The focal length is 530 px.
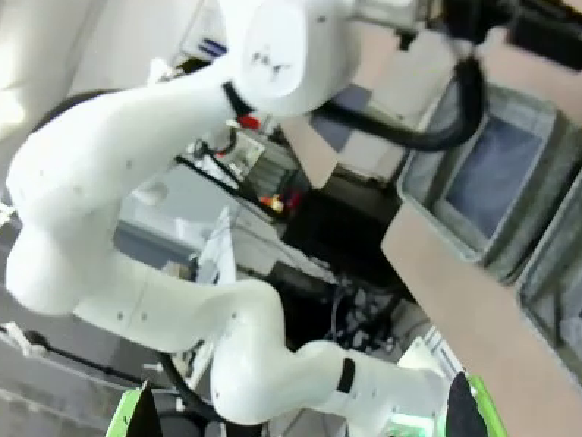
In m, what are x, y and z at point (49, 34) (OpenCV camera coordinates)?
(-2.002, -1.571, 3.990)

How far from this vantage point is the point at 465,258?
633mm

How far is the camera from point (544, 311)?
1.692ft

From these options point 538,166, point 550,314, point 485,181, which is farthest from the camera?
point 485,181

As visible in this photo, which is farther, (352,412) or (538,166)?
(352,412)

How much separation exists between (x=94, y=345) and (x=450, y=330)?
148.45 inches

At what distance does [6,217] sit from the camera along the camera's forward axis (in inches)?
184.23

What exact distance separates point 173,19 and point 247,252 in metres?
3.52

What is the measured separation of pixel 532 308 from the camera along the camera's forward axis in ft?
1.67

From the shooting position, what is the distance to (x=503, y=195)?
0.70 metres

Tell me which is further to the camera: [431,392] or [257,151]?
[257,151]

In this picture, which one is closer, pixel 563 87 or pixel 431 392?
pixel 563 87

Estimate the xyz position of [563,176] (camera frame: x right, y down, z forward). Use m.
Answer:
(0.325, -0.053, 0.580)

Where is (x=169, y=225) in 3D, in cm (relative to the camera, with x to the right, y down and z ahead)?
(-63.6, 3.1, 275.1)

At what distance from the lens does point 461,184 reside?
2.675 ft

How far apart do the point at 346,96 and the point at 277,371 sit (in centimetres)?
134.6

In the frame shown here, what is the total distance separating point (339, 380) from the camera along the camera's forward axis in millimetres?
805

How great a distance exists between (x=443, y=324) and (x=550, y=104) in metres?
0.34

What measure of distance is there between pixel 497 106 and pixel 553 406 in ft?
1.52

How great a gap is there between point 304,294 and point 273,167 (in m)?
0.86

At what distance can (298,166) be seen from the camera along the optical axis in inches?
85.43

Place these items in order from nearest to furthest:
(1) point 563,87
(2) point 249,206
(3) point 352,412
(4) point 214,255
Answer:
(1) point 563,87
(3) point 352,412
(2) point 249,206
(4) point 214,255

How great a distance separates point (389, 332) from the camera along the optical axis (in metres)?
2.60
